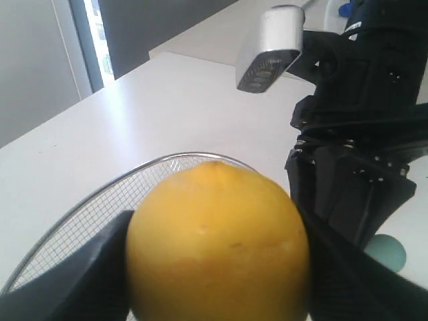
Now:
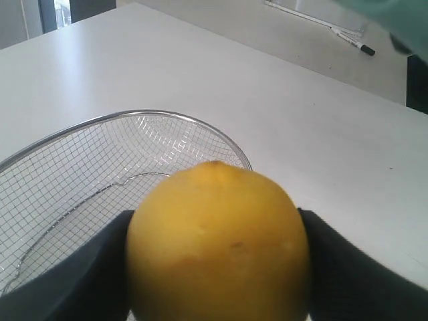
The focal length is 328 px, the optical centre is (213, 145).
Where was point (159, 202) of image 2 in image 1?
moved
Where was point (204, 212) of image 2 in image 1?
moved
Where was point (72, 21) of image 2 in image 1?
[115, 78]
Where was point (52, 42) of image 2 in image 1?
[99, 101]
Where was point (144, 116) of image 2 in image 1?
[177, 159]
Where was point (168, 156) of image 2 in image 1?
hidden
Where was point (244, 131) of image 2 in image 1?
[274, 158]
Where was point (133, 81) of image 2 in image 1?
[169, 125]
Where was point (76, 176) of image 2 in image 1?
hidden
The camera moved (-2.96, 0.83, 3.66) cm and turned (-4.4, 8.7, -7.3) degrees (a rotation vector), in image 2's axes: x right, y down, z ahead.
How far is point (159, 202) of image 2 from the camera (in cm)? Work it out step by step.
Same point in image 1: it moved, so can't triangulate
Depth by eye ≈ 9.2 cm
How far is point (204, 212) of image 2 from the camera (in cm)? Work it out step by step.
Same point in image 1: it moved, so can't triangulate
Depth by eye ≈ 8.5 cm
